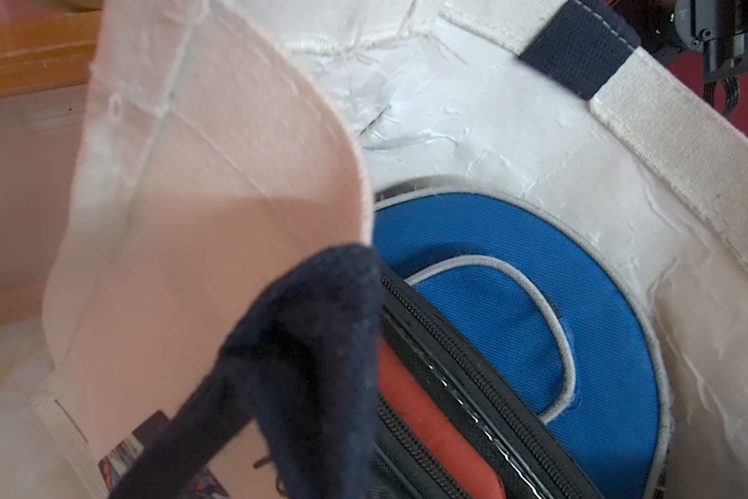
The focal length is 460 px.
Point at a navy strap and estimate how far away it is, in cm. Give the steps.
Pixel: (583, 44)
Endpoints: (554, 80), (612, 11)
Apparent size = √((612 − 554)² + (80 − 11)²) = 90 px
True size ≈ 3.2 cm
Distance = focal length × true size ÷ apparent size = 460 × 3.2 ÷ 90 = 16.4 cm
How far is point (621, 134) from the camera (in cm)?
18.7
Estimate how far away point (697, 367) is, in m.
0.195
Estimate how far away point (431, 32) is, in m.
0.150
